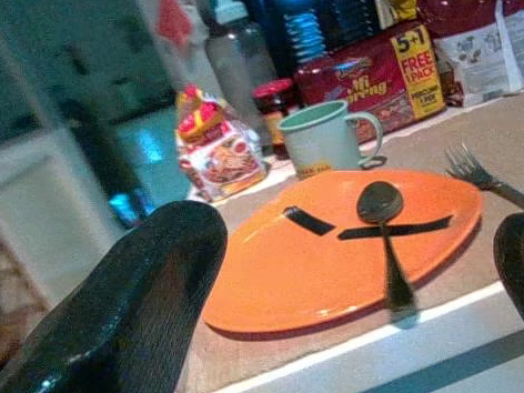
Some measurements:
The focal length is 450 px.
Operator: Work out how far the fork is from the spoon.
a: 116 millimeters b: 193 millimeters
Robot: a
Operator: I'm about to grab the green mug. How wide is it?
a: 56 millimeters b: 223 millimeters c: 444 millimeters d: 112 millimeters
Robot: d
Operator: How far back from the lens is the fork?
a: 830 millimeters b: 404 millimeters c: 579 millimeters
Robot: b
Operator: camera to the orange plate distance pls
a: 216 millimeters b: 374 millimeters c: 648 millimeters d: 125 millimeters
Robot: b
